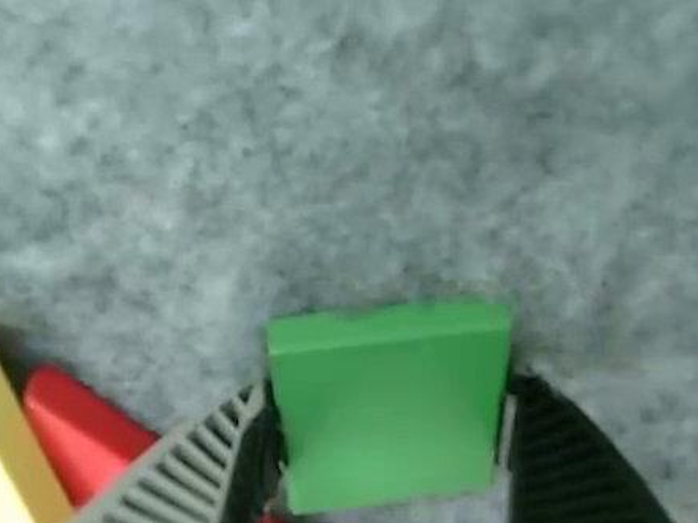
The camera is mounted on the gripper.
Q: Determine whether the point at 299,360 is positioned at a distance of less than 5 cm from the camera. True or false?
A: False
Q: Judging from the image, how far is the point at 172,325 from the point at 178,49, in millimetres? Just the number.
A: 46
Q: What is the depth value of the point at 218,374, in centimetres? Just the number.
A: 12.6
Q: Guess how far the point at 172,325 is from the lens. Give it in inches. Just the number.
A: 4.8
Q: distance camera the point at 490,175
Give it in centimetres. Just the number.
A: 10.6
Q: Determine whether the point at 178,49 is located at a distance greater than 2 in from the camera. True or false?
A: True
